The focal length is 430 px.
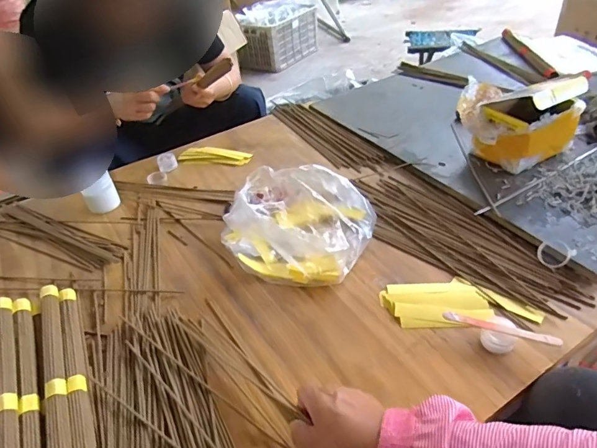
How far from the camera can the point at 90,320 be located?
1.886 ft

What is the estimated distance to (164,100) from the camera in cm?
110.5

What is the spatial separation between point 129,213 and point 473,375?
1.946ft

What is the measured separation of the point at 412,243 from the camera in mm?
633

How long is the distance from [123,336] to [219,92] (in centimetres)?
64.9

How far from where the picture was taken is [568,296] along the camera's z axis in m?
0.534

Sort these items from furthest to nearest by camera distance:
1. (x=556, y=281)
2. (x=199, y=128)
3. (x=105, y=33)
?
(x=199, y=128)
(x=105, y=33)
(x=556, y=281)

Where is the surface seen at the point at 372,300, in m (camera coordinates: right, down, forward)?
(0.096, 0.100, 0.564)

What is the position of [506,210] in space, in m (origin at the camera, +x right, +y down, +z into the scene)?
(0.314, -0.020, 0.648)

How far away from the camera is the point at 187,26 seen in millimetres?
948

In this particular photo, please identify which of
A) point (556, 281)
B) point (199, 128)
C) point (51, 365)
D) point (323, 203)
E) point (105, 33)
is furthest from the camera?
point (199, 128)

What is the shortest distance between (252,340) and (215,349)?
4.6 centimetres

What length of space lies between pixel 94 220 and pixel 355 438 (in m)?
0.594

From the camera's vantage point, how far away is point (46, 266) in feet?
2.174

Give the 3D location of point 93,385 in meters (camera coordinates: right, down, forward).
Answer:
(-0.232, 0.182, 0.487)

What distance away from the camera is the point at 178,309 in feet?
1.868

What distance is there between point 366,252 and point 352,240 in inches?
1.24

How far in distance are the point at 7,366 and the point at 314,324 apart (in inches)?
13.77

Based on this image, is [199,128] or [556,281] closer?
[556,281]

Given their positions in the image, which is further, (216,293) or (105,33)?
(105,33)

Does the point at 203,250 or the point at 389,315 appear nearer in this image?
the point at 389,315

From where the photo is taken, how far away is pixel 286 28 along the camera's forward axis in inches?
91.62

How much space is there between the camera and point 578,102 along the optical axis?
2.284 feet
